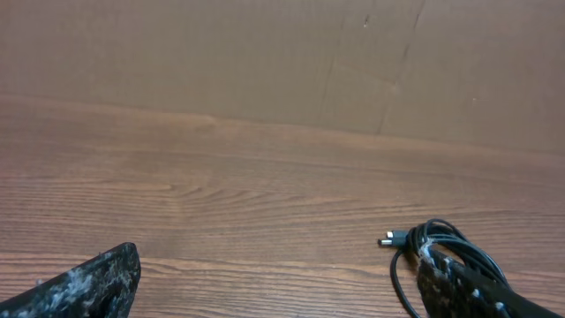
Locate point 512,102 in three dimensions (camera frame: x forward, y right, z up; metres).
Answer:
(0.652, 0.526, 0.130)

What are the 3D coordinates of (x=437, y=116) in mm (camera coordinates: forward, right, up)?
(653, 352, 99)

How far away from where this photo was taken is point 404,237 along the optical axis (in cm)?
35.4

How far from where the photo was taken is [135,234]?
1.004 feet

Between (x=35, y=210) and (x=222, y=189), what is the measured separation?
0.206 meters

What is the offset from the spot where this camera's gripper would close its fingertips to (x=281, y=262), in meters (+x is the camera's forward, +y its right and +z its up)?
(0.207, -0.001, -0.075)

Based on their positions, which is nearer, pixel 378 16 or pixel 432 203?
pixel 432 203

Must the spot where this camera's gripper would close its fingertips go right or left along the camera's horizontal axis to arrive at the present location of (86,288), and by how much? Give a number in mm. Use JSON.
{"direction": "left", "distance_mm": 47}

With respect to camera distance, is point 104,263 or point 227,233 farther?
point 227,233

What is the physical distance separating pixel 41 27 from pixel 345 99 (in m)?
0.583

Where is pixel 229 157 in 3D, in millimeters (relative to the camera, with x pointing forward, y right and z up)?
(469, -87, 3)

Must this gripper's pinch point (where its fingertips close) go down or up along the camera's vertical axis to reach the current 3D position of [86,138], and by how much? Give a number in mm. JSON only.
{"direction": "up", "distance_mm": 67}

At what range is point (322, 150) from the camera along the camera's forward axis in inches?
21.36

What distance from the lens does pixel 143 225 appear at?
31.7 cm

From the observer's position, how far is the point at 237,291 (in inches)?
10.51

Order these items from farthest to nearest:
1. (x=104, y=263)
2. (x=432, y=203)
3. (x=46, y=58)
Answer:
1. (x=46, y=58)
2. (x=432, y=203)
3. (x=104, y=263)

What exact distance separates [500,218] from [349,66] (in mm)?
374

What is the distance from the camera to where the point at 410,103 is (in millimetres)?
633

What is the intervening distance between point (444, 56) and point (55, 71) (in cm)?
77.0

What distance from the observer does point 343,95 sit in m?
0.612

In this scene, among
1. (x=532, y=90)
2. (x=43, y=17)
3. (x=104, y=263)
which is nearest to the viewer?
(x=104, y=263)

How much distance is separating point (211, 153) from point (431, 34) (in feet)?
1.589

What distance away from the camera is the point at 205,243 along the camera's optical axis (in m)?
0.310

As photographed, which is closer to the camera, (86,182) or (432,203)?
(86,182)

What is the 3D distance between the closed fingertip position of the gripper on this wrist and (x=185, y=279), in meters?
0.213

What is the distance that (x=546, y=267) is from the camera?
35.9 cm

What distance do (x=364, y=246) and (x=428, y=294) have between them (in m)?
0.264
